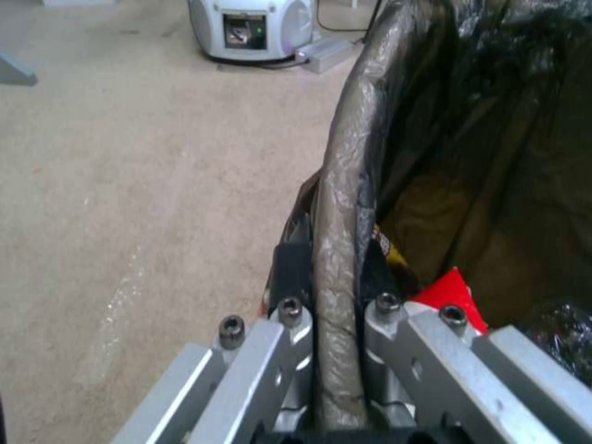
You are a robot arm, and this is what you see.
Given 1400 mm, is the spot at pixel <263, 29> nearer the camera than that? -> Yep.
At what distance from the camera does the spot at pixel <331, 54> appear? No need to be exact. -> 1114 mm.
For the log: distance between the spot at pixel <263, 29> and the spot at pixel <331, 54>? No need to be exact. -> 260 mm.
